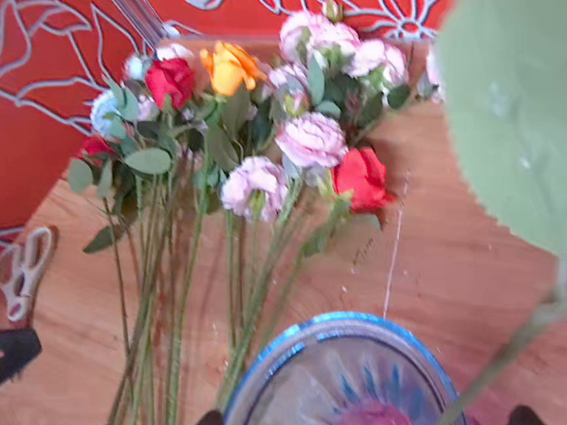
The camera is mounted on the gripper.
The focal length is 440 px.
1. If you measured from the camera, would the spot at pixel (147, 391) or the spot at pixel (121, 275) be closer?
The spot at pixel (147, 391)
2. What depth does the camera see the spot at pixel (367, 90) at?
51.6 centimetres
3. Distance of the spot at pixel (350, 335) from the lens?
19.1 centimetres
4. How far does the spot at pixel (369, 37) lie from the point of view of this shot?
64.3 centimetres
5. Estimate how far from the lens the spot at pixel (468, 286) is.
38.4 centimetres
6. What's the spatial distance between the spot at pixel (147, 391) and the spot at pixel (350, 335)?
35.7 centimetres
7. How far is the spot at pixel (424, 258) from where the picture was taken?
41.8 centimetres
